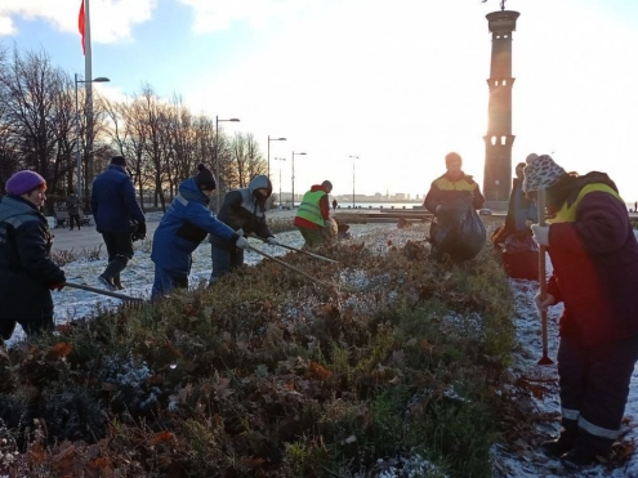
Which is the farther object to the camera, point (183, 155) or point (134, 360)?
point (183, 155)

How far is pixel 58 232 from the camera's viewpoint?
78.0 ft

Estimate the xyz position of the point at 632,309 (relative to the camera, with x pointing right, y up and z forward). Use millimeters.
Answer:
(1640, -371, 3070)

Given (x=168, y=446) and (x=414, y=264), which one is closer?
(x=168, y=446)

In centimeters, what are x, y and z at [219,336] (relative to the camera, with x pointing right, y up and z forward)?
(-68, -67, 403)

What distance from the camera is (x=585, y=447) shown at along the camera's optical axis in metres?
3.18

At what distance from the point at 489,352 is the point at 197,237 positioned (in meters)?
3.23

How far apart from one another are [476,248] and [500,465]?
520cm

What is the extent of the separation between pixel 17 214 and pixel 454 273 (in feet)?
15.3

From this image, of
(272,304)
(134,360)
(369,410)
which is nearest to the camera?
(369,410)

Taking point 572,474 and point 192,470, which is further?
point 572,474

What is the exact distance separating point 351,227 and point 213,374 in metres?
19.2

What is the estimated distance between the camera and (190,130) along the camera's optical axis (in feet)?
168

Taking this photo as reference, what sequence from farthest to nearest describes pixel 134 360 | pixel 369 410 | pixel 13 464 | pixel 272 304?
pixel 272 304
pixel 134 360
pixel 369 410
pixel 13 464

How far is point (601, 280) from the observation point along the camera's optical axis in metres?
3.15

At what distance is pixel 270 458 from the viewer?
262 centimetres

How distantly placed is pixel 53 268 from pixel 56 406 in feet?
4.33

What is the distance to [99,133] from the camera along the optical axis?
42.1 metres

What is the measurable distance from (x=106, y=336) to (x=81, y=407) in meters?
0.86

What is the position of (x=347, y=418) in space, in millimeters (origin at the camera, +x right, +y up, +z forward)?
(134, -846, 2766)

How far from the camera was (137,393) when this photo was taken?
136 inches

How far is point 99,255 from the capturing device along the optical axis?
43.7 feet

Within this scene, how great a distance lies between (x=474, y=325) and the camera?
15.9 ft
